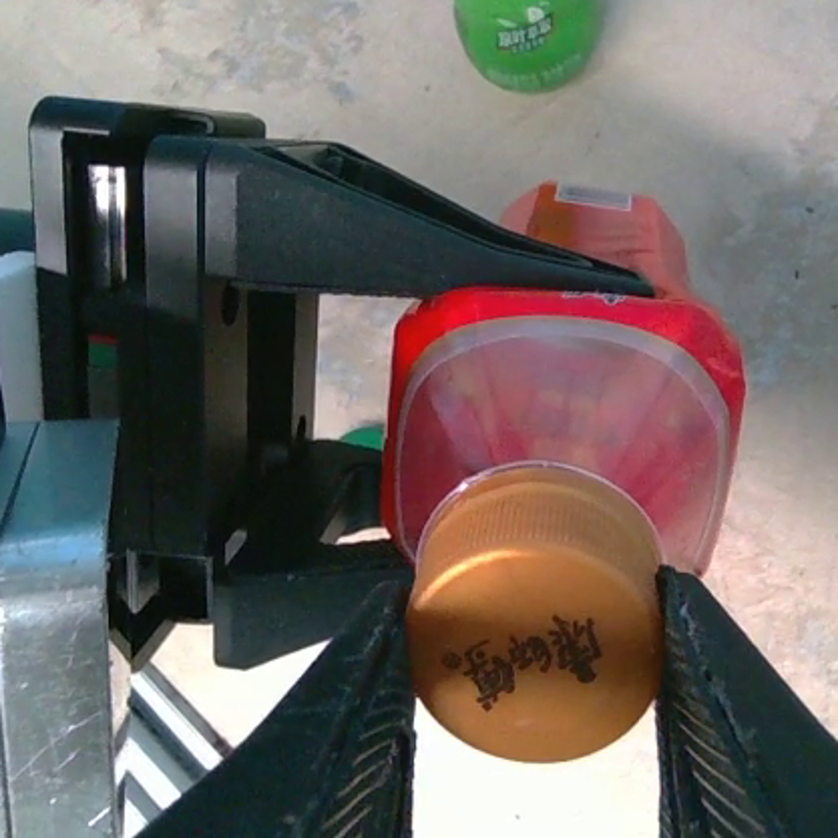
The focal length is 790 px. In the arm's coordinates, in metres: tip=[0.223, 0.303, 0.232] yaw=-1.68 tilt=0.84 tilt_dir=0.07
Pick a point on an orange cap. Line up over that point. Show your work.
Orange cap: pixel (537, 648)
Spot straight below the gripper: (539, 619)
Offset right in the picture: about 0.001 m
Offset up in the picture: about -0.003 m
Picture right, in the arm's axes = (cos(yaw), sin(yaw)) = (cos(-1.68), sin(-1.68)) = (-0.109, -0.994)
Picture up, in the arm's axes = (-sin(yaw), cos(yaw)) = (0.994, -0.109)
Move = offset right * picture right + offset up * picture up = 0.001 * (-0.109, -0.994) + (-0.003) * (0.994, -0.109) = (-0.003, -0.001) m
Target = tip + move = (0.223, 0.303) + (-0.003, -0.001) = (0.220, 0.302) m
Length of the move = sqrt((-0.003)^2 + (-0.001)^2) = 0.003 m
Lined up to begin with (within 0.02 m)? 0.003 < 0.02, so yes
